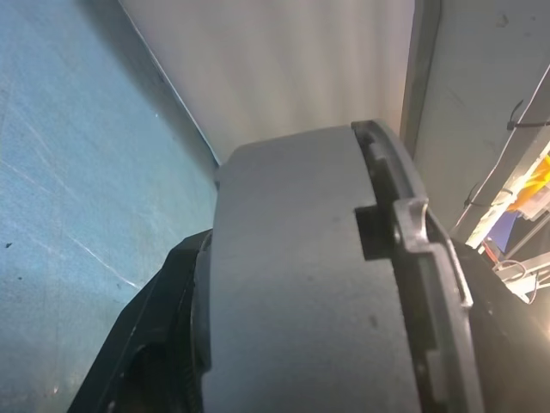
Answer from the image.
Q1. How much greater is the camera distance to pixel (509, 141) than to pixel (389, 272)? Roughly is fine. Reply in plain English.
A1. It's 10 in farther away.

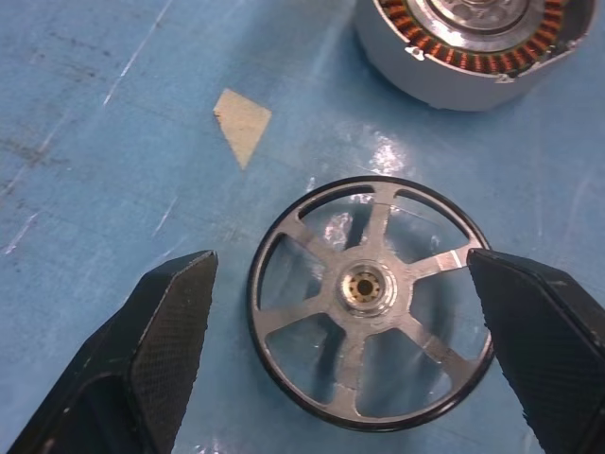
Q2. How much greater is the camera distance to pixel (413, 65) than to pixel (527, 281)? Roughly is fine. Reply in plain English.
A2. It's 3 in farther away.

